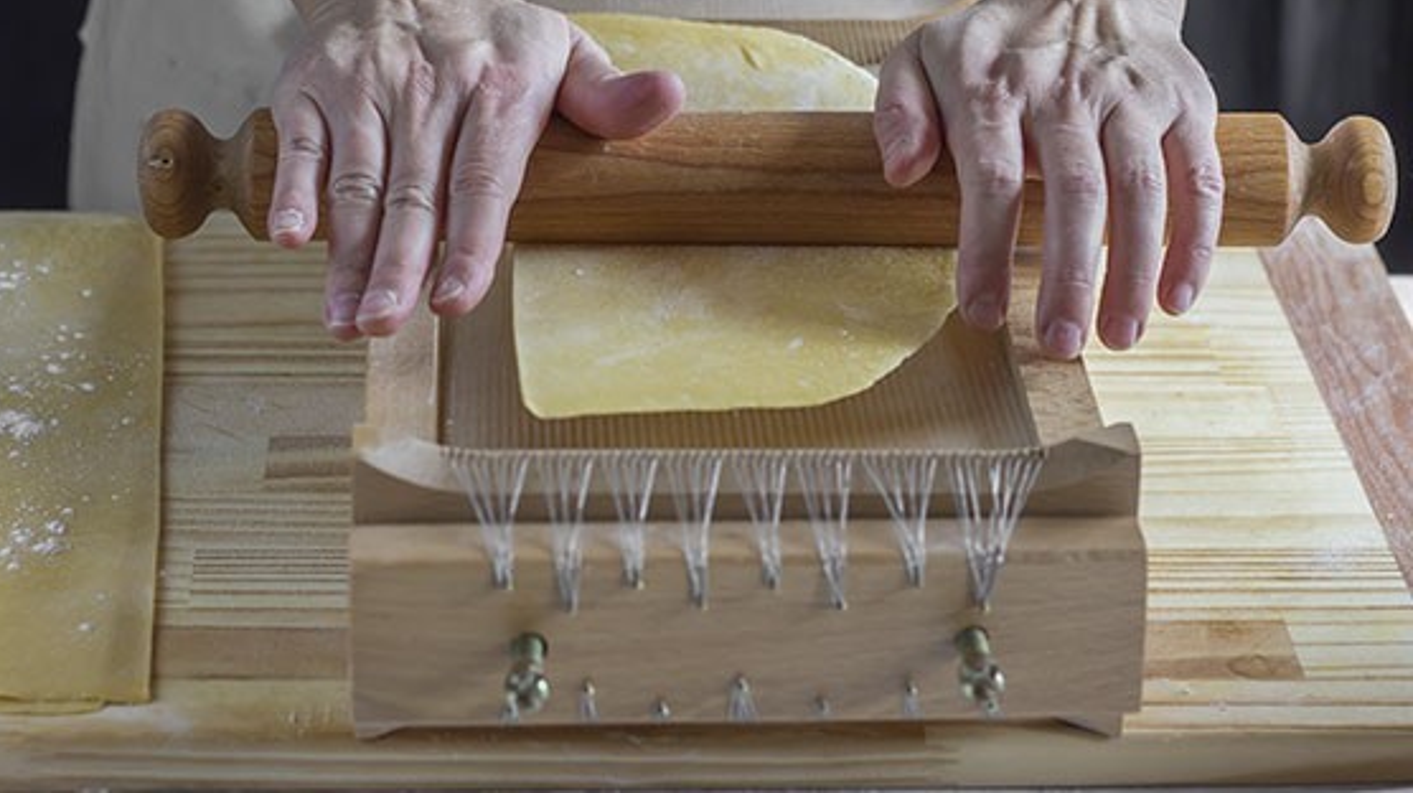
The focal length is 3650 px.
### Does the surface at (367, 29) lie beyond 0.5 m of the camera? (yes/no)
yes

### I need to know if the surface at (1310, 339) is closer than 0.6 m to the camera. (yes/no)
no

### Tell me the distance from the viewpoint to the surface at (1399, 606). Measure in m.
1.216 m.

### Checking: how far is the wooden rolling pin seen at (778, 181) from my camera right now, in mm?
Roughly 1218 mm.

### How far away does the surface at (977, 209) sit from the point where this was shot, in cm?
I'd estimate 119.6 cm.

